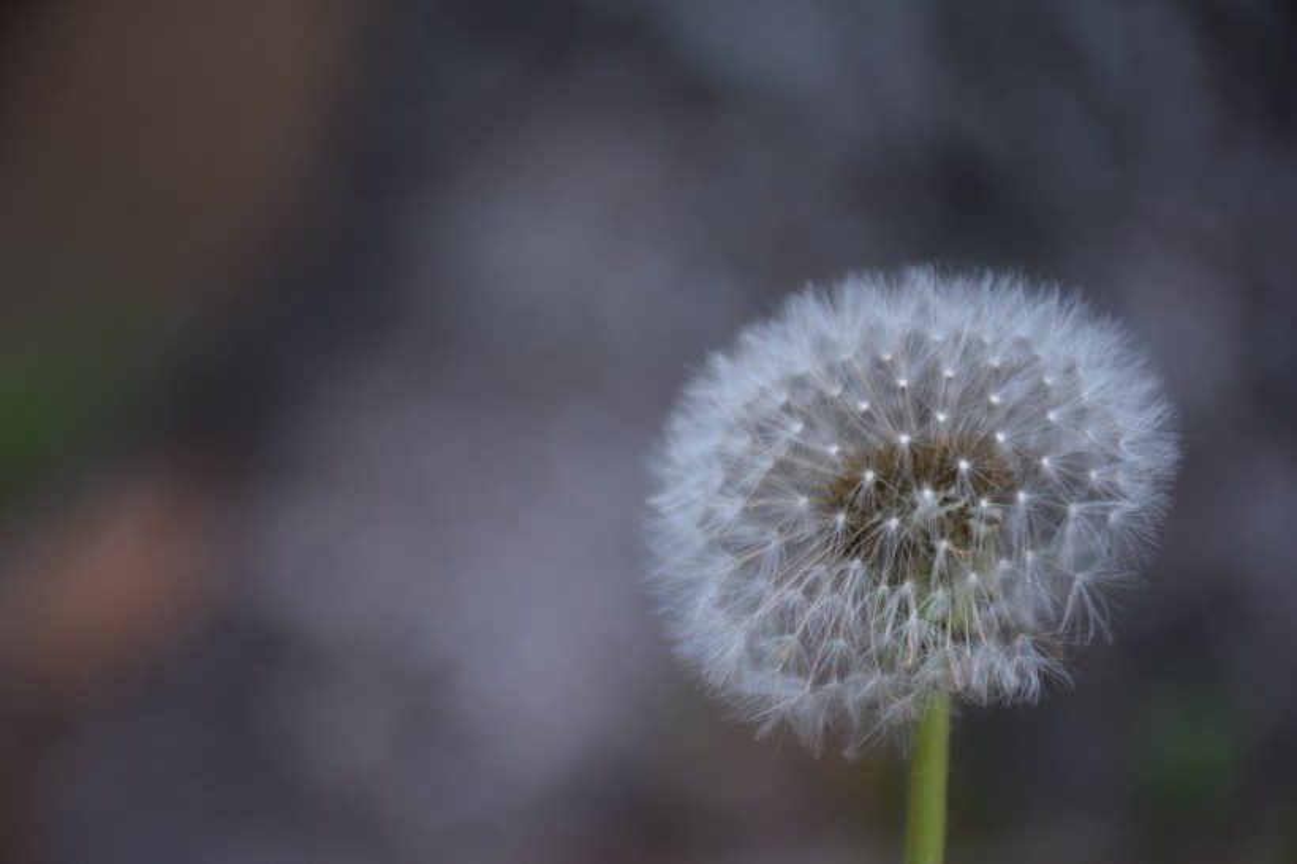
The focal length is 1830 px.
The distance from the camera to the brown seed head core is 13 centimeters.
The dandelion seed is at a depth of 14 centimeters.
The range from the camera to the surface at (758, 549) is 14 centimeters.
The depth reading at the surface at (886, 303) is 15 centimeters.
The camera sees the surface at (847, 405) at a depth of 14 centimeters.
